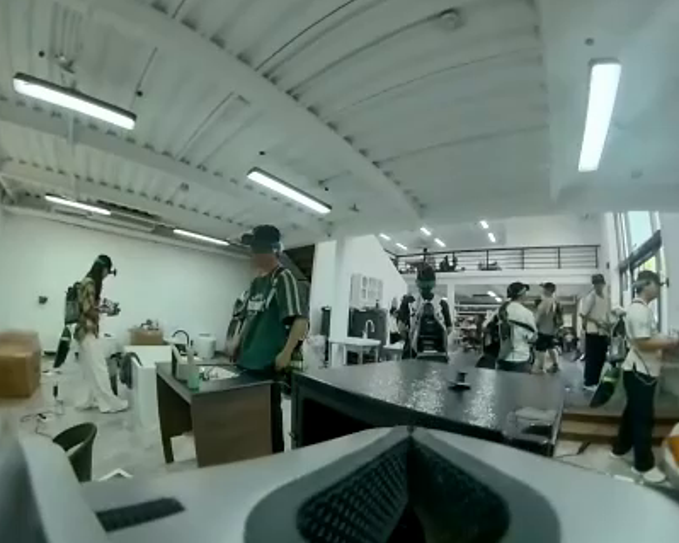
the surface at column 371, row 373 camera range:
0.41 m
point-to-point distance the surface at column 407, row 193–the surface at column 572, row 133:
2.06 m
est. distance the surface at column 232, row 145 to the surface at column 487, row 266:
4.60 m
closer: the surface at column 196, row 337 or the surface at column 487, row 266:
the surface at column 487, row 266
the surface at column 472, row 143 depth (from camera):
2.09 m
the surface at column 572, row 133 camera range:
1.46 m
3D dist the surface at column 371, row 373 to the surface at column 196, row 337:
5.90 m
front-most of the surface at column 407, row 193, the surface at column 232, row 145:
the surface at column 232, row 145
